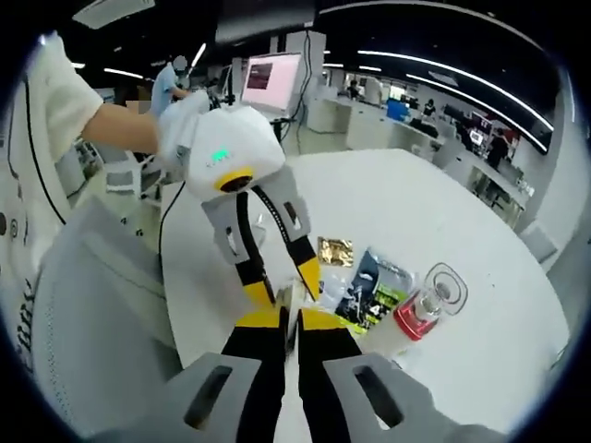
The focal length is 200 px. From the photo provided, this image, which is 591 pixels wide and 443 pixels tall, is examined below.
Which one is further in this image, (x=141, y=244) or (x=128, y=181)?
(x=128, y=181)

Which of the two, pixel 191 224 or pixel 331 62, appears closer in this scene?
pixel 191 224

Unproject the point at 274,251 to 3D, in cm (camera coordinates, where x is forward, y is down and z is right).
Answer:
(33.2, 5.0, -3.0)

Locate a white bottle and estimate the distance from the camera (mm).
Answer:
(417, 317), 115 mm

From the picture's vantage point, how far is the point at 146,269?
260mm

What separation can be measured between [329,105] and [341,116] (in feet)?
1.134

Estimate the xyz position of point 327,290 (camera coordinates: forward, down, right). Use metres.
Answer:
(0.278, 0.102, 0.052)

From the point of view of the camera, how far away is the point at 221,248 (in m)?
0.172

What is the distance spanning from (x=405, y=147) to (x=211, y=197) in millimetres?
2864

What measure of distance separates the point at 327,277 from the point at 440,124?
340.2cm

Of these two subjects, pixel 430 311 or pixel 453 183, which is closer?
pixel 430 311

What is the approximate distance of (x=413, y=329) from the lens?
0.372 feet

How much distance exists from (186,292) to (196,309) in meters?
0.036

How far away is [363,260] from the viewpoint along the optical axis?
1.064 ft

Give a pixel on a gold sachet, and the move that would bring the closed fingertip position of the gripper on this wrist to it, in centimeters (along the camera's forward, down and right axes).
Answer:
(334,251), offset (21.2, -0.3, 6.4)

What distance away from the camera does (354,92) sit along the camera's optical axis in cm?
369.0

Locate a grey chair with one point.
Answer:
(93, 305)

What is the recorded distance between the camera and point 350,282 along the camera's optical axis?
0.290 metres

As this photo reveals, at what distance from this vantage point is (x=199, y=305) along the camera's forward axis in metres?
0.241

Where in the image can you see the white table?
(416, 211)

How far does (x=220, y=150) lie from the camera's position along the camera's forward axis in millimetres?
105
